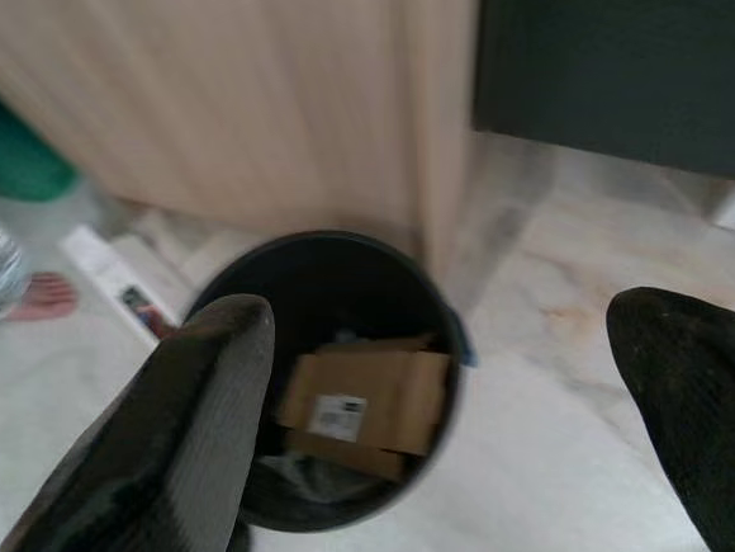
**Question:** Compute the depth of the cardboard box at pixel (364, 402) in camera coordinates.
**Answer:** Depth: 60.1 centimetres.

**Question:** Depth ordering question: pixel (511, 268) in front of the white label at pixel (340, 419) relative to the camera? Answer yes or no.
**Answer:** no

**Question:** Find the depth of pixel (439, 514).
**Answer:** Roughly 68.6 centimetres.

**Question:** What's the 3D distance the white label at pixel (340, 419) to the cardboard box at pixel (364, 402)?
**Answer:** I'd say 4.6 centimetres.

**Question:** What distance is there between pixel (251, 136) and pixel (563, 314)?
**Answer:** Just about 51.0 centimetres.

